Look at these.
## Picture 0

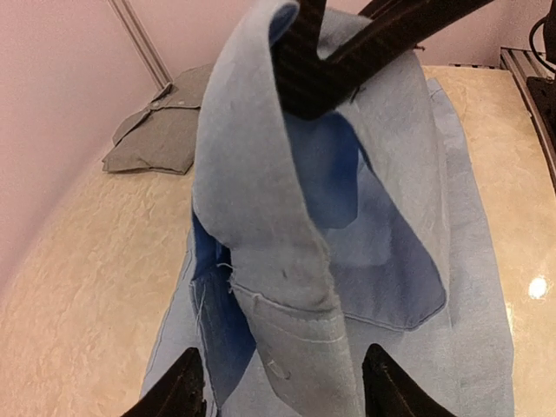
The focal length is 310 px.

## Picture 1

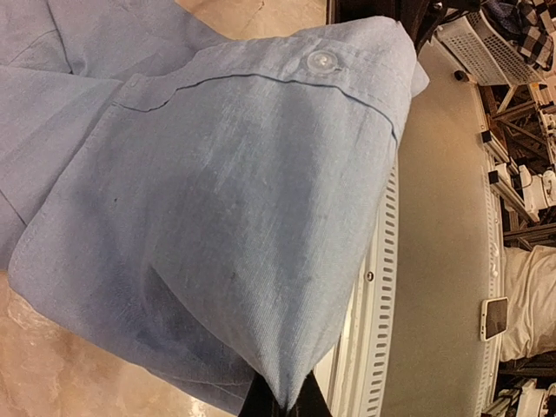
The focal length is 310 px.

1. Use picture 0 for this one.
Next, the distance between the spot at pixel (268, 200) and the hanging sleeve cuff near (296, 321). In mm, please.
Roughly 34 millimetres in a straight line.
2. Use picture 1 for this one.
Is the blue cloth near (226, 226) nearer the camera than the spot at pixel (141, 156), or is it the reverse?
The blue cloth near (226, 226), it seems.
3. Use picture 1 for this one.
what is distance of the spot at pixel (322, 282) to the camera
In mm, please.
Its depth is about 87 millimetres.
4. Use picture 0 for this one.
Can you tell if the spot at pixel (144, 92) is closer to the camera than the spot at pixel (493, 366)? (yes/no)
No
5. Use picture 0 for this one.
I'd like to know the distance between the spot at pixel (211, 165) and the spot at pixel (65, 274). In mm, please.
~398 millimetres
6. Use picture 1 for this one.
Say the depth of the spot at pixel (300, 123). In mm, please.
Looks like 101 millimetres.
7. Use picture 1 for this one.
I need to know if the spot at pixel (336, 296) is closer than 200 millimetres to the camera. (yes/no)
Yes
